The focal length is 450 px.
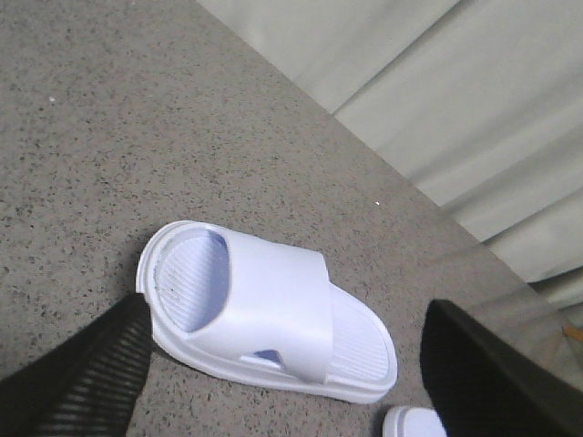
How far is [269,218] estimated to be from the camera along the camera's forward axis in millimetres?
397

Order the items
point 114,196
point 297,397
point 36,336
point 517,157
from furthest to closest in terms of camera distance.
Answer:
1. point 517,157
2. point 297,397
3. point 114,196
4. point 36,336

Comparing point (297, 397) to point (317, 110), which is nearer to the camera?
point (297, 397)

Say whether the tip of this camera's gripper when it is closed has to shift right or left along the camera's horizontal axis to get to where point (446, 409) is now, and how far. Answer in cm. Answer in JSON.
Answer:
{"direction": "right", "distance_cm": 3.5}

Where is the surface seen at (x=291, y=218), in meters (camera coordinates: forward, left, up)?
(0.420, 0.001, -0.017)

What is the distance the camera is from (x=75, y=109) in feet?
1.004

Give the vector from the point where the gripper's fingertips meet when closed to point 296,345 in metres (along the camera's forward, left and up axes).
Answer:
(0.162, -0.003, -0.057)

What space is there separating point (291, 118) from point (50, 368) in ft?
1.495

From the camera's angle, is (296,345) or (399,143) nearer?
(296,345)

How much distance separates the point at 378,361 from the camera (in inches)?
14.60

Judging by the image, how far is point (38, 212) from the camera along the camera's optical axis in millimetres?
254

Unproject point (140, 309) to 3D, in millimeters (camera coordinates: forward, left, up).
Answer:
(100, 34, -24)

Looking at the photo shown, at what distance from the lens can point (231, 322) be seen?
0.259 metres

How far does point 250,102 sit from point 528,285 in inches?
26.58

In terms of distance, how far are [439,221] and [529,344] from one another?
245 millimetres

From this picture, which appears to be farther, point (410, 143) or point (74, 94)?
point (410, 143)

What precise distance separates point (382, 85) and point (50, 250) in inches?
16.98

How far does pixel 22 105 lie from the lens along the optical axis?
279 mm

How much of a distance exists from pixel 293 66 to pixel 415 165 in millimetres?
248

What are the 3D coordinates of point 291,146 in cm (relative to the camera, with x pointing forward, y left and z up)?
(48.3, 0.1, 5.9)

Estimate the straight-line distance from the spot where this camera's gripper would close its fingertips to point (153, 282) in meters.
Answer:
0.151

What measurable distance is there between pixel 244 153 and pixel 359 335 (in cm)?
19.0

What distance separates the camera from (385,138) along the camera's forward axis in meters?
0.624

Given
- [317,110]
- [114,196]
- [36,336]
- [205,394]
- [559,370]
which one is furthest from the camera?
[559,370]

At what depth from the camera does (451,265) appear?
0.640 metres

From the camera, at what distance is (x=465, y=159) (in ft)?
2.145

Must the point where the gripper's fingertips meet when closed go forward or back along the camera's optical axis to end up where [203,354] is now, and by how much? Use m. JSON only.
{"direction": "forward", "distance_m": 0.143}
